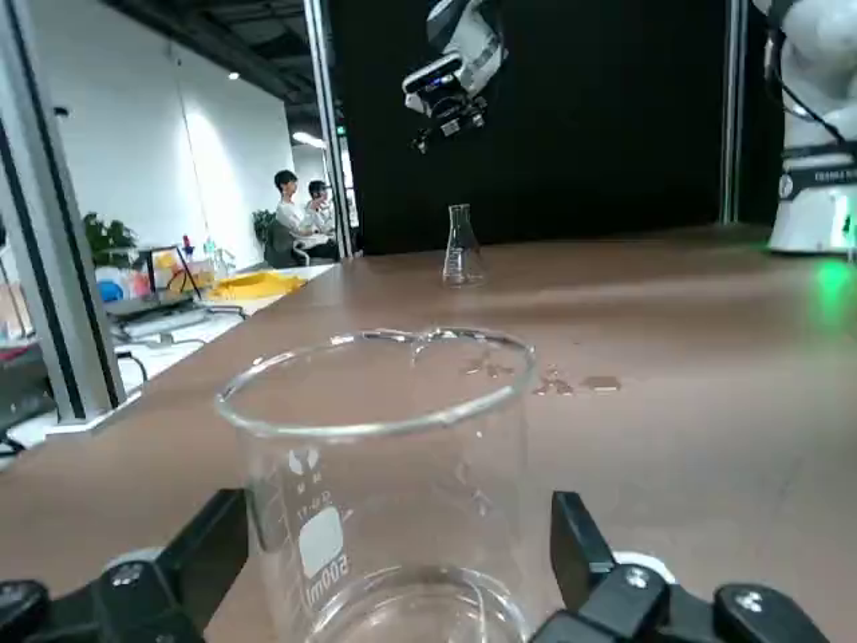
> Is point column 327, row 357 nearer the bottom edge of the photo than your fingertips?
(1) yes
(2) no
2
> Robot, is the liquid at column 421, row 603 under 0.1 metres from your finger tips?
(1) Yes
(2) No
1
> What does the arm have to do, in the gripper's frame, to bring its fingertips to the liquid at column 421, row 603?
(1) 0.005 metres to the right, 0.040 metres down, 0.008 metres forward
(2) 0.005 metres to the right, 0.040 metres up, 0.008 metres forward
1
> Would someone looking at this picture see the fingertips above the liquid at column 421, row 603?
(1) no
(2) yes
2
